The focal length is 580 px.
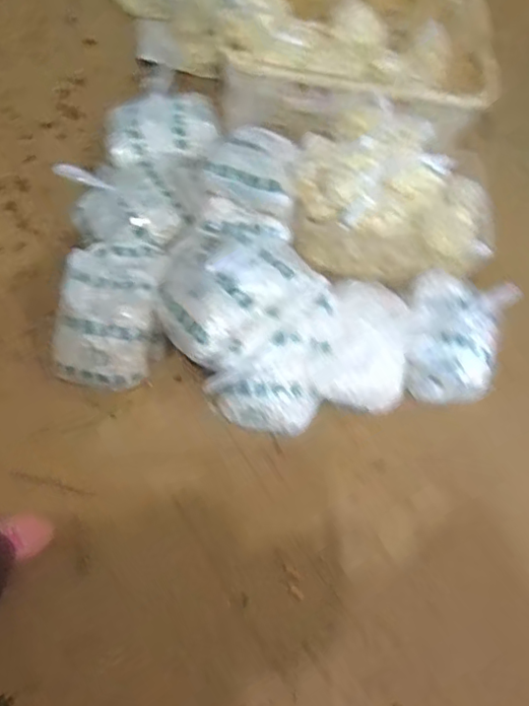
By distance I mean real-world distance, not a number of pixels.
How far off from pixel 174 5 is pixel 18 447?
145.5cm

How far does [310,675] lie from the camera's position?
43.89 inches

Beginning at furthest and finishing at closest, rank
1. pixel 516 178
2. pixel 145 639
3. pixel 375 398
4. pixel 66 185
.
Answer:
1. pixel 516 178
2. pixel 66 185
3. pixel 375 398
4. pixel 145 639

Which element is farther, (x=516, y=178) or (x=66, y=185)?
(x=516, y=178)

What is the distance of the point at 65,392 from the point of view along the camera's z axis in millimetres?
1290

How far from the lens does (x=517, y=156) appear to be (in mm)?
2188

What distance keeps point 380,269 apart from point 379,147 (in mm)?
286

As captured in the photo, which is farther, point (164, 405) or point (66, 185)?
point (66, 185)

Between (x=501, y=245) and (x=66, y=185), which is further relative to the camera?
(x=501, y=245)

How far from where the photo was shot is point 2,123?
1715 millimetres

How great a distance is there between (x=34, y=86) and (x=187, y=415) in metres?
1.165

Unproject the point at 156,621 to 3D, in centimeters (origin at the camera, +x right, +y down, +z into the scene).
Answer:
(-21.8, 54.0, 110.5)

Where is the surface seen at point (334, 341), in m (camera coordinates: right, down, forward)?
(0.158, -0.021, 1.357)

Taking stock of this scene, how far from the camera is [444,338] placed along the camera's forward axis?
137.6 centimetres

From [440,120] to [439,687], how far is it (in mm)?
1259

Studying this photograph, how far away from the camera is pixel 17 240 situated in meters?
1.492

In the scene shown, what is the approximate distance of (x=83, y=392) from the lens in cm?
129.0

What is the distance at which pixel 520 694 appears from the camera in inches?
49.81

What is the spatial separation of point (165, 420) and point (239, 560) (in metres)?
0.352

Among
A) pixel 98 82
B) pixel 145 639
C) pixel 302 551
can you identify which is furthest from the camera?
pixel 98 82

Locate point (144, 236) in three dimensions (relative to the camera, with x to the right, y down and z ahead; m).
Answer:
(-0.295, -0.279, 1.434)

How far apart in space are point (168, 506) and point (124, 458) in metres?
0.146

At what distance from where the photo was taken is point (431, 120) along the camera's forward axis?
1454mm
